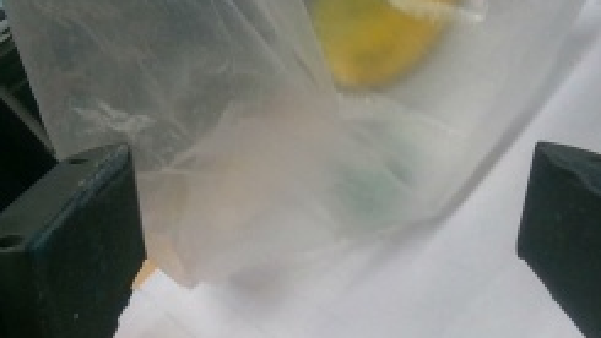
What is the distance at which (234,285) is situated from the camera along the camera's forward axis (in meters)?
0.353

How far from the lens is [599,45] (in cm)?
37.3

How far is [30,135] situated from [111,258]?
1.573m

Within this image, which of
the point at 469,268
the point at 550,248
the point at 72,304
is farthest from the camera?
the point at 469,268

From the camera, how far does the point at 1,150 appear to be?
148.6 centimetres

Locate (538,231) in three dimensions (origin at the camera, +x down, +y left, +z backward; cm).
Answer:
(1.2, -4.6, -10.3)

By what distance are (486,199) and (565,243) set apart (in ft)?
0.737

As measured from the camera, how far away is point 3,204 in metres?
1.569

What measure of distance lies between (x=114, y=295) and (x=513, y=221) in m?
0.249

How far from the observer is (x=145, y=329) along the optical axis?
35.8 cm

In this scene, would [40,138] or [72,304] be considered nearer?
[72,304]

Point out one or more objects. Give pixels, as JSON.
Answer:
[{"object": "bag", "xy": [190, 64]}]

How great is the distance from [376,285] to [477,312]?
0.060 metres

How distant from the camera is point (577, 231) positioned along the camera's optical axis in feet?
0.299

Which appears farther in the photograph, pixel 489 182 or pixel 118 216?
pixel 489 182

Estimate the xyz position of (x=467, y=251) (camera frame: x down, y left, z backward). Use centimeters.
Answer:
(4.6, -9.2, -29.0)

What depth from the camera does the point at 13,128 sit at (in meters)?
1.466

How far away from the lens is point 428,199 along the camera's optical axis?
318 millimetres
